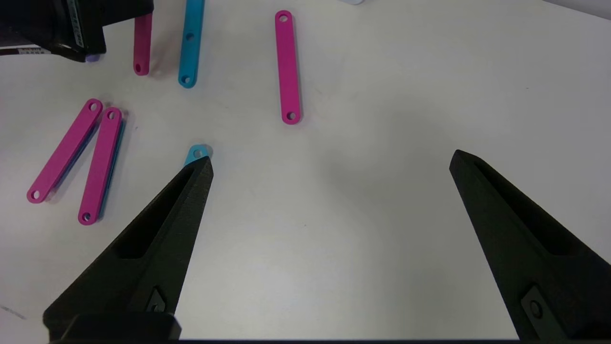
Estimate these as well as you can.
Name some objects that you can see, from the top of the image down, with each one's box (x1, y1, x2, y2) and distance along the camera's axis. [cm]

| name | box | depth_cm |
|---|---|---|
| blue plastic strip | [178, 0, 205, 88] | 35.4 |
| pink plastic strip | [275, 11, 301, 125] | 33.4 |
| pink plastic strip | [133, 13, 152, 75] | 30.3 |
| pink plastic strip | [27, 98, 103, 204] | 33.5 |
| pink plastic strip | [78, 107, 122, 225] | 32.7 |
| blue plastic strip | [184, 145, 209, 166] | 33.3 |

